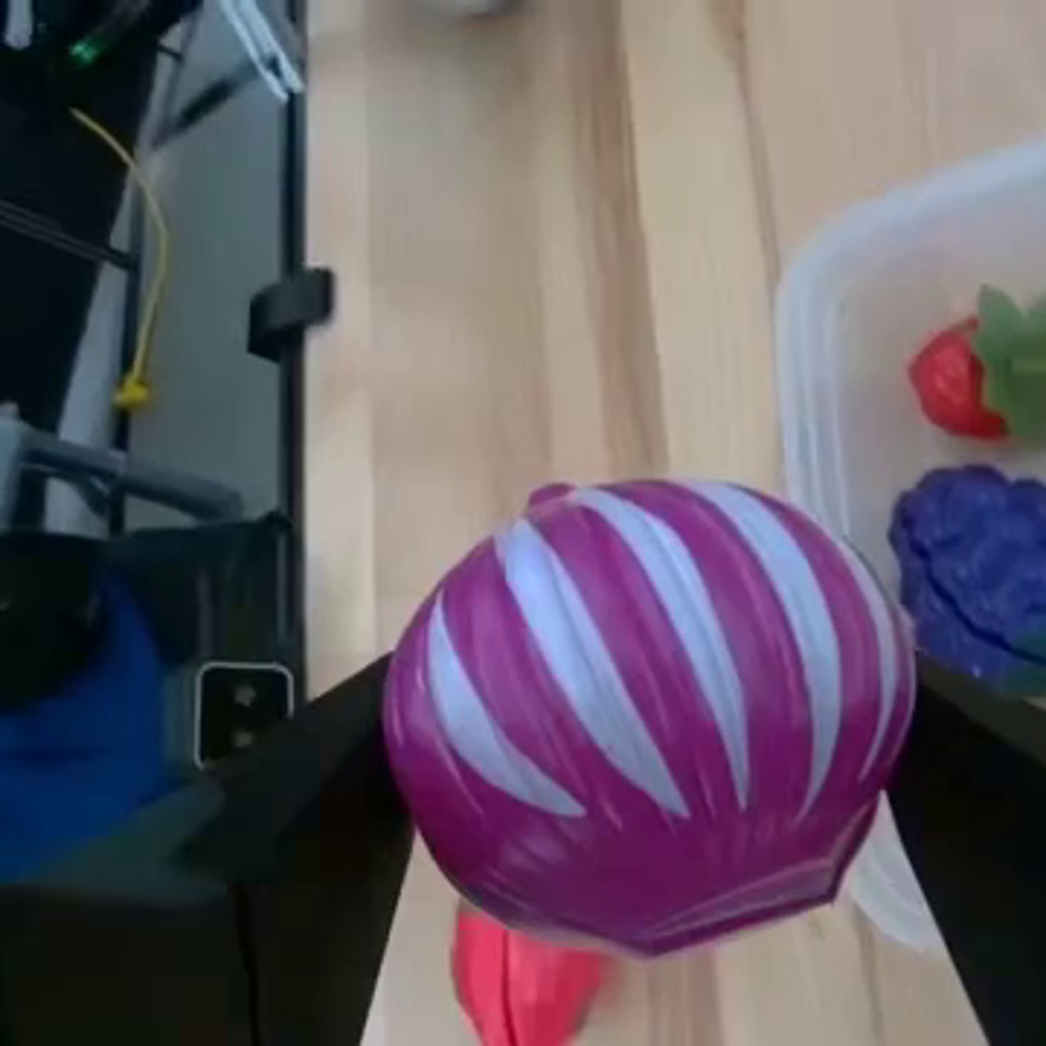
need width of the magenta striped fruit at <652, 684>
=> Approx. 4.5 cm
